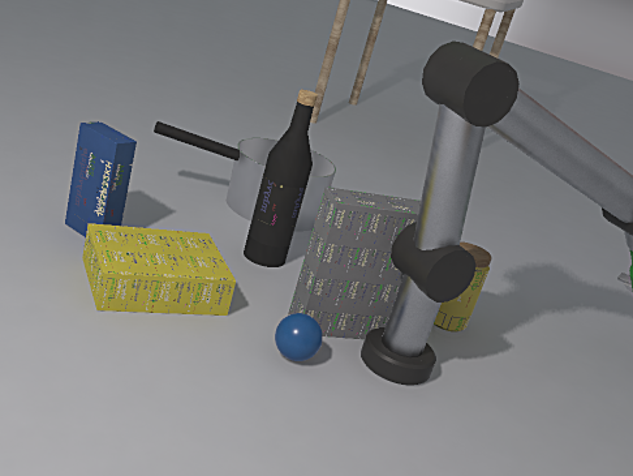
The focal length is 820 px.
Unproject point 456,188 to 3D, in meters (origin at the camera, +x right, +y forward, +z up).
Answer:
(0.181, 1.073, 0.064)

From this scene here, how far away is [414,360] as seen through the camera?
1.181m

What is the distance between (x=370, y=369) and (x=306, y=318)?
13.1 cm

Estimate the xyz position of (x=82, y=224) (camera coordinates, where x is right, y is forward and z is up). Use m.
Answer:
(-0.380, 1.328, 0.021)

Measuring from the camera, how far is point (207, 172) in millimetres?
1758

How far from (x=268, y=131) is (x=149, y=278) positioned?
3.549 ft

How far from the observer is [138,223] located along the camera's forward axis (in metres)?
1.434

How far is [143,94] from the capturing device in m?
2.167

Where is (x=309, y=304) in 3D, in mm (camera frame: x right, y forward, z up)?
(-11, 1211, -98)

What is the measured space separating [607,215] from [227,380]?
0.666 meters

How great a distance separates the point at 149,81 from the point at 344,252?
1304 millimetres

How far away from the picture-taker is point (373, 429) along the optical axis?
105.9cm

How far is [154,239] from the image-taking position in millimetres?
1251

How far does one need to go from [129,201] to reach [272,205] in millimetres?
306

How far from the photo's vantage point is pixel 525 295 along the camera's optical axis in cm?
161.0

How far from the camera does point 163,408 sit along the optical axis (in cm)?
97.9

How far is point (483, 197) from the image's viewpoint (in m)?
2.134
